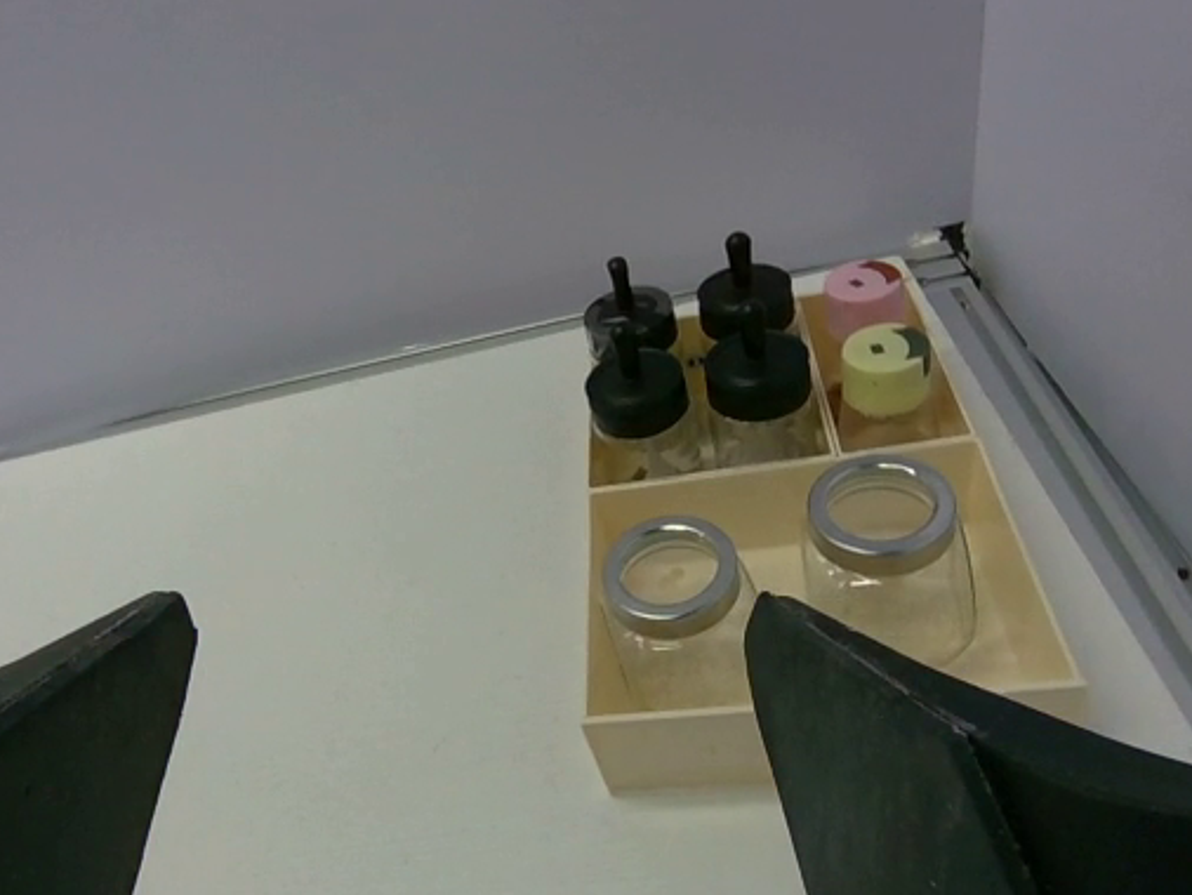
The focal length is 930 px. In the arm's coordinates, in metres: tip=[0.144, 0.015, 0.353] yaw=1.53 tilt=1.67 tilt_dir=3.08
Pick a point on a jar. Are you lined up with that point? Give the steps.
Jar: at (882, 545)
Spot straight below the gripper: below the picture
Error right in the picture ≈ 0.125 m
Error up in the picture ≈ 0.204 m
Picture right, in the arm's axes = (cos(yaw), sin(yaw)) = (cos(1.53), sin(1.53)) = (0.041, 0.999)
Picture up, in the arm's axes = (-sin(yaw), cos(yaw)) = (-0.999, 0.041)
Move = error right × picture right + error up × picture up = 0.125 × (0.041, 0.999) + 0.204 × (-0.999, 0.041) = (-0.199, 0.133) m
Goal = tip + move = (0.144, 0.015) + (-0.199, 0.133) = (-0.055, 0.148) m
Length of the move = √((-0.199)² + 0.133²) = 0.239 m
Lined up (within 0.02 m)? 0.239 ≥ 0.02, so no
